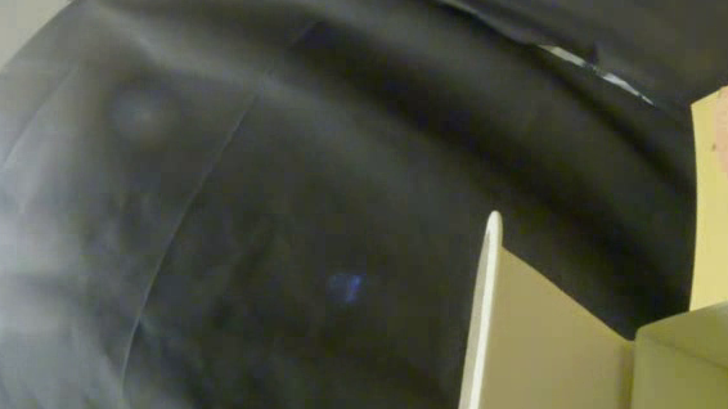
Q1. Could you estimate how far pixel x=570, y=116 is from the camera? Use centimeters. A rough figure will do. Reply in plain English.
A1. The camera is 58 cm from pixel x=570, y=116.

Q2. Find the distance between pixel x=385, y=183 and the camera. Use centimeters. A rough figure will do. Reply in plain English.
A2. It's 51 cm away.

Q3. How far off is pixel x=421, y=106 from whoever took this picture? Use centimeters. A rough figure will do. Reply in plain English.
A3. That's 56 cm.

